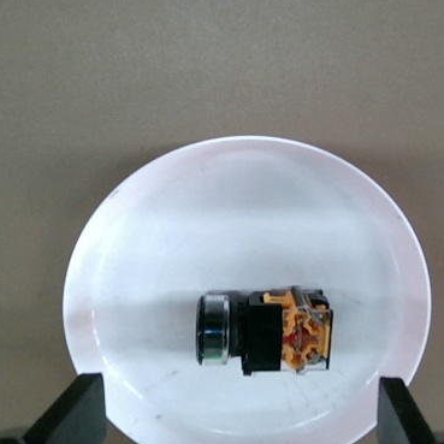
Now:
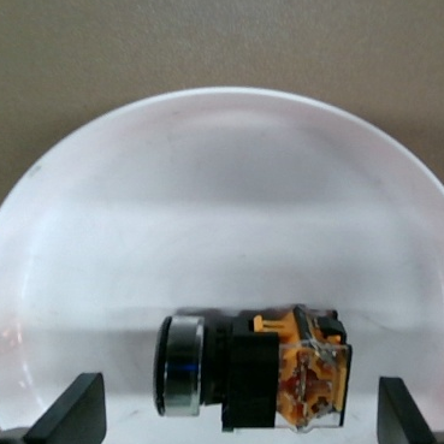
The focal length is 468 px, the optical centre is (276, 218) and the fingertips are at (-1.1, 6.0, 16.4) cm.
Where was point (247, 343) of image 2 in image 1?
[259, 311]
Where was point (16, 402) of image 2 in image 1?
[90, 361]
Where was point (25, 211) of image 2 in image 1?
[103, 223]
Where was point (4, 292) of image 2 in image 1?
[84, 282]
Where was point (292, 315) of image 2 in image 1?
[290, 293]
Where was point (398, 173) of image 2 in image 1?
[362, 191]
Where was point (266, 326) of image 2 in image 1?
[272, 300]
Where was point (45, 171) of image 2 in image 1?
[119, 195]
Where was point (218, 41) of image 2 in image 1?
[235, 102]
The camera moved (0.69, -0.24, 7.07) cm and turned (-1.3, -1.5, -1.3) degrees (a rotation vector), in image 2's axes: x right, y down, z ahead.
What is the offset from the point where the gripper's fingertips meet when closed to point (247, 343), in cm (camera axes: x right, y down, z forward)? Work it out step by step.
Match in image 1: (259, 311)
Lens distortion: small
Corrected for the turn = (259, 311) rotated by (1.3, 1.5, 1.3) degrees = (269, 300)
Disparity in y = 300 - 343 = -43 px
Pixels from centre = 300 - 218 = 82 px
Depth = (focal length * move down - pixels from centre * move ahead) / disparity = (468 * (-0.24) - 82 * 7.07) / (-43) = (-112.32 - 579.74) / (-43) = -692.06 / (-43) = 16.1 cm
Right of the camera = (x - centre x) * depth / focal length = (247 - 276) * 16.1 / 468 = -1.0 cm
Down from the camera = (y - centre y) * depth / focal length = (343 - 218) * 16.1 / 468 = 4.3 cm
From the fingertips = (right, down, depth) - fingertips = (-1.0, 4.3, 16.1) - (-1.1, 6.0, 16.4) = (0.1, -1.7, -0.3) cm
If I closed now, would that point be between the fingertips? maybe
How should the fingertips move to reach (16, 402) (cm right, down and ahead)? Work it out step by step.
Match in image 1: (90, 361)
Lens distortion: small
Corrected for the turn = (90, 361) rotated by (1.3, 1.5, 1.3) degrees = (102, 344)
Disparity in x = 102 - 16 = 86 px
Pixels from centre = 102 - 276 = -174 px
Depth = (focal length * move right - pixels from centre * move ahead) / disparity = (468 * 0.69 - (-174) * 7.07) / 86 = (322.92 - (-1230.18)) / 86 = 1553.1 / 86 = 18.1 cm
Right of the camera ~ -10.2 cm
Down from the camera ~ 7.2 cm
From the fingertips = (right, down, depth) - fingertips = (-10.2, 7.2, 18.1) - (-1.1, 6.0, 16.4) = (-9.1, 1.2, 1.7) cm
If I closed now, would that point be between the fingertips? no
